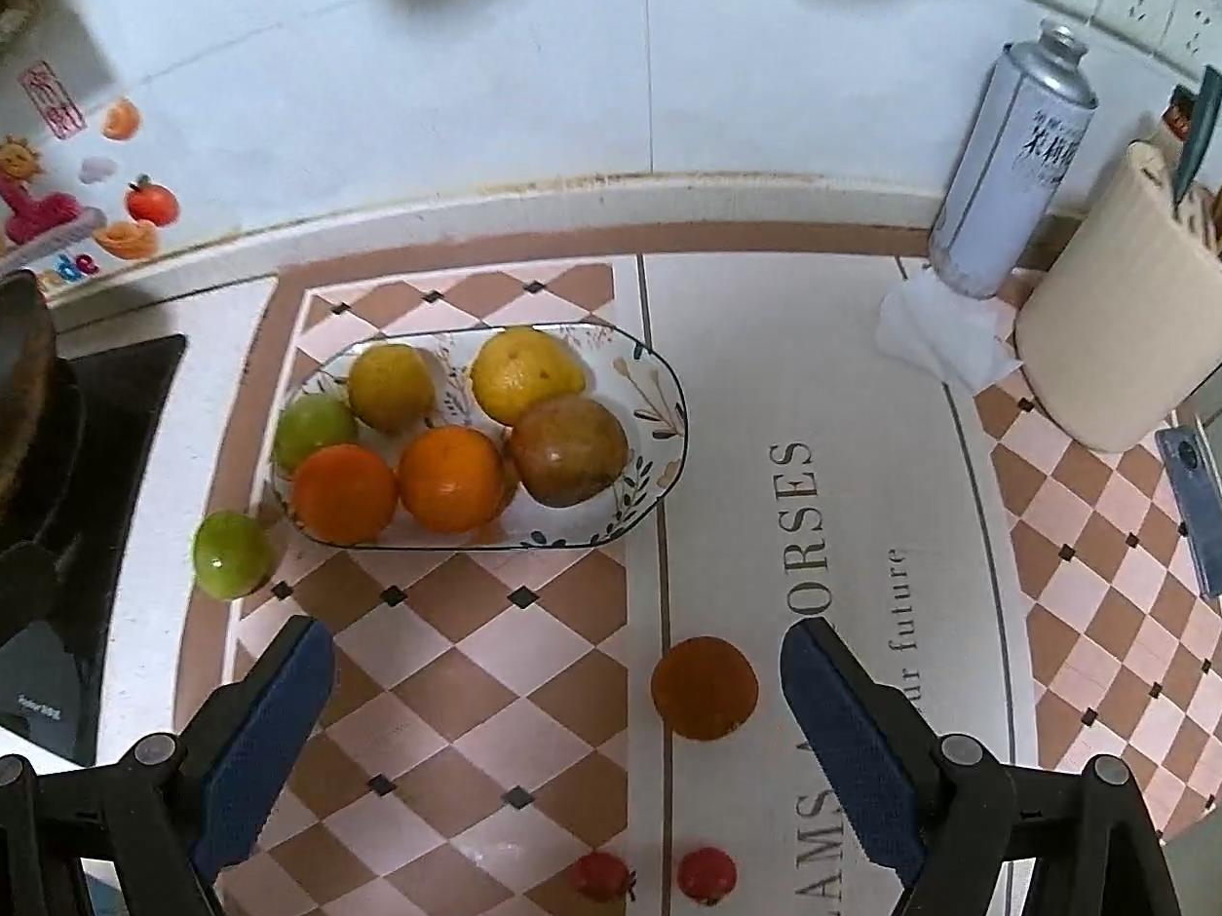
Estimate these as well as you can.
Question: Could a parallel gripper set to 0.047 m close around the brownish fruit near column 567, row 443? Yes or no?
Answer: no

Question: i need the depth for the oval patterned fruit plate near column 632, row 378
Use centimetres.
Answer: That's 39.7 cm.

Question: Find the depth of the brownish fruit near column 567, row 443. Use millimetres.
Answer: Roughly 328 mm from the viewpoint.

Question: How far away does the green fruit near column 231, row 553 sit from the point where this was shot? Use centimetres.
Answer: Roughly 34.8 cm.

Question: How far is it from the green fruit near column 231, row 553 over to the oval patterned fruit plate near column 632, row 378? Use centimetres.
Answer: Approximately 29.0 cm.

